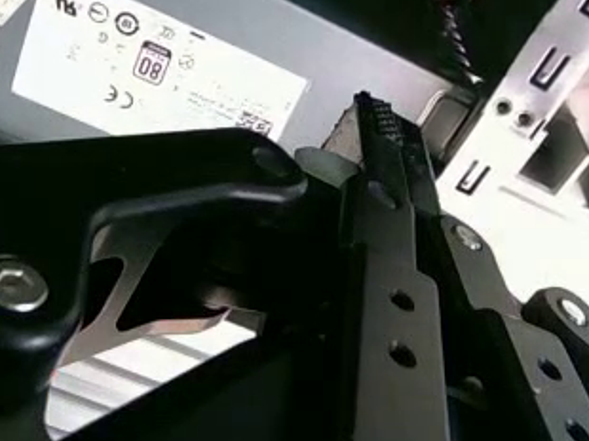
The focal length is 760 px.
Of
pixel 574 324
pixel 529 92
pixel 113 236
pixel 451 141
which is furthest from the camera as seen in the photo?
pixel 451 141

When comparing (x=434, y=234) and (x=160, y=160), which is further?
(x=434, y=234)

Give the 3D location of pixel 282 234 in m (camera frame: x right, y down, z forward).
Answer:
(-0.002, 0.002, 0.115)

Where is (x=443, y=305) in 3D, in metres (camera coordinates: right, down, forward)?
(0.023, 0.013, 0.113)

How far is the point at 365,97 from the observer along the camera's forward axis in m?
0.167

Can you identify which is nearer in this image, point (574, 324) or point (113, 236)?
point (113, 236)

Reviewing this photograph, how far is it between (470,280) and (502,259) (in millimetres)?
336

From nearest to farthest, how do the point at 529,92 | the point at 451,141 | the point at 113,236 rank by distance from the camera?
1. the point at 113,236
2. the point at 529,92
3. the point at 451,141

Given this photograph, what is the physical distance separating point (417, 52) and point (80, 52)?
0.097 metres

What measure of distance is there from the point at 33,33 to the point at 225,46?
0.054 metres

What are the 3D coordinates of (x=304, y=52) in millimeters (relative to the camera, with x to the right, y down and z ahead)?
(3, -47, 210)

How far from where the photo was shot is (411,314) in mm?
94

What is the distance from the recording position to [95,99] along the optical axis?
0.223 meters

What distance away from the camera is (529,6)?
0.687ft

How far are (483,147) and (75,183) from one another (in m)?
0.140

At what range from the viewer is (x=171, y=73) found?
217 millimetres

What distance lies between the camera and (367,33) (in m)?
0.209

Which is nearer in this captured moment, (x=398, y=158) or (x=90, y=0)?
(x=398, y=158)

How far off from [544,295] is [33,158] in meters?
0.078

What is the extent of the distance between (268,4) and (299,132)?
0.129 ft

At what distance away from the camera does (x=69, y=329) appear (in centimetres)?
7.7

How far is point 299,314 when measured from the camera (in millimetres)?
117

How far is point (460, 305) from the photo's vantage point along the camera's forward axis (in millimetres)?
109
